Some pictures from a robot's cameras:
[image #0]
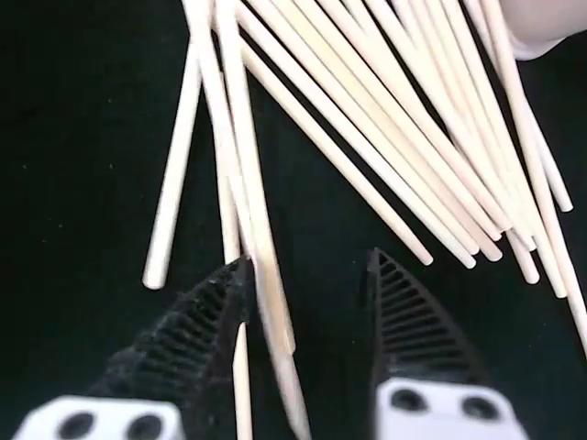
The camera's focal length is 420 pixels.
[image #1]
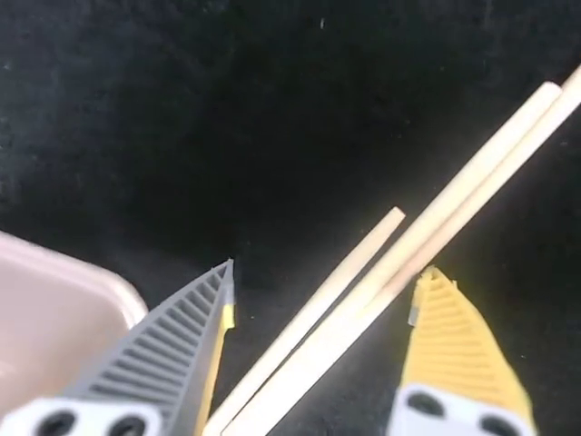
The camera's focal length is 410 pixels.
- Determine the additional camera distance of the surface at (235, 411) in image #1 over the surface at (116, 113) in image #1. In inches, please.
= 0.9
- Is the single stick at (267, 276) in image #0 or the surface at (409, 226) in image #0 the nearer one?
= single stick at (267, 276) in image #0
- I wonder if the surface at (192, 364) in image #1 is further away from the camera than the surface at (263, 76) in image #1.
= No.
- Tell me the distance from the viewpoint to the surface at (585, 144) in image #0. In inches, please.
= 7.1
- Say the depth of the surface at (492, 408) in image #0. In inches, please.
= 2.9
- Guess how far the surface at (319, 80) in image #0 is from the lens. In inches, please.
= 5.8
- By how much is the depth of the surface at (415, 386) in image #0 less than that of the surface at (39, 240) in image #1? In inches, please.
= 2.2
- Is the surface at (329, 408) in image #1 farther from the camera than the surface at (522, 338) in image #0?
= No.
